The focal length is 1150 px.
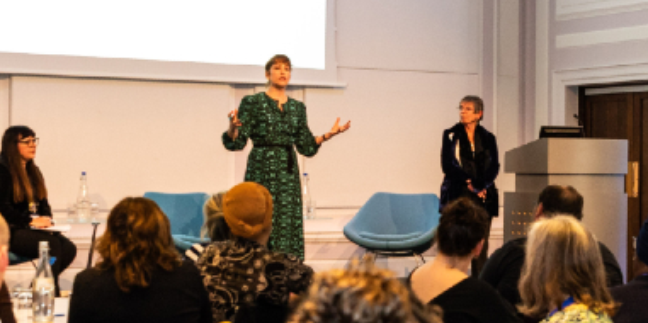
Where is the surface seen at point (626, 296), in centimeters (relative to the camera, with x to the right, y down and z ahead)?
(91, 41, 340)

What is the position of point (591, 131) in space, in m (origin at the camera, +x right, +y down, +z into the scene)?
(2.47, -0.27, 10.50)

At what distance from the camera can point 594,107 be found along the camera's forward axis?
10.4 m

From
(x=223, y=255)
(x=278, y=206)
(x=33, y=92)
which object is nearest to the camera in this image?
(x=223, y=255)

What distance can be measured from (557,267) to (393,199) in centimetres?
659

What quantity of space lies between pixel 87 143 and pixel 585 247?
6556 millimetres

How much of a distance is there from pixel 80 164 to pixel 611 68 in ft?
14.9

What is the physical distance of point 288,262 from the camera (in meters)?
3.82

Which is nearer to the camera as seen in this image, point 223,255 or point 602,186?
point 223,255

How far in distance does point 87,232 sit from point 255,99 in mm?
2581

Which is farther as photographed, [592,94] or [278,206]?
[592,94]

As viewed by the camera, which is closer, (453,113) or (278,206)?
(278,206)

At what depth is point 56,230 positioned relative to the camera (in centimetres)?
774

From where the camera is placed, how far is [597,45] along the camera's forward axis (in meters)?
10.0

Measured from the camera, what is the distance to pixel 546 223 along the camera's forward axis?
3236mm

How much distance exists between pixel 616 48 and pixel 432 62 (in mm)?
1643

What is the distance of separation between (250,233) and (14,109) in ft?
17.8

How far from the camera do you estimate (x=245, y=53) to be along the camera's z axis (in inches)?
373

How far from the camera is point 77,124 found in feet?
29.9

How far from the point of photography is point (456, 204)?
408 cm

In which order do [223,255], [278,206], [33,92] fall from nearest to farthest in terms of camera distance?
[223,255] → [278,206] → [33,92]

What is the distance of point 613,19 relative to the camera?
9.86m

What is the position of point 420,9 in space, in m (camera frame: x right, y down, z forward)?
(0.87, -1.37, 10.29)
